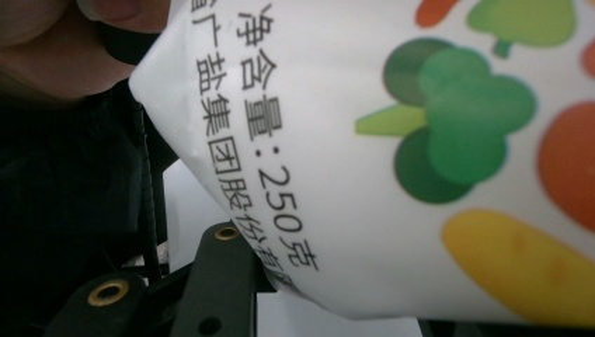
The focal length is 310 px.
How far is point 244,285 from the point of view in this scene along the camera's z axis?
71 mm

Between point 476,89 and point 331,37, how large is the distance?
0.022 metres

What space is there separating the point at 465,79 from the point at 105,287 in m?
0.083

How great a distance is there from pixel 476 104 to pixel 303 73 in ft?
0.084

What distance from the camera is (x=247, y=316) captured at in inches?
2.45

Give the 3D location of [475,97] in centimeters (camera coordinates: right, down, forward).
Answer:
(2.4, -0.9, 4.0)

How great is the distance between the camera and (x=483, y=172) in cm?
4.1

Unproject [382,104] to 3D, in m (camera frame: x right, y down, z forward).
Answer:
(0.013, -0.009, 0.045)

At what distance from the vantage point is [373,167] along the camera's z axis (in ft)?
0.155

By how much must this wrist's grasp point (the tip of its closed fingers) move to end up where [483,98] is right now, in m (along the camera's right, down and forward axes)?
(0.016, -0.016, -0.072)

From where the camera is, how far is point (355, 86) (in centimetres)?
4.7

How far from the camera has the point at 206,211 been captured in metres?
0.300

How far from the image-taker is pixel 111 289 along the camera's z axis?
71 mm

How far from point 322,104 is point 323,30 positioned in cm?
1.2

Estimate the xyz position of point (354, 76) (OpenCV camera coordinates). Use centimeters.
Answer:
(0.9, -1.4, 4.7)

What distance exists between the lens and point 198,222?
0.295 m

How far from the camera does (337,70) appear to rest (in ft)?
0.157

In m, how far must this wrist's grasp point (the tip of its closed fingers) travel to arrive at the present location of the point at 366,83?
0.069
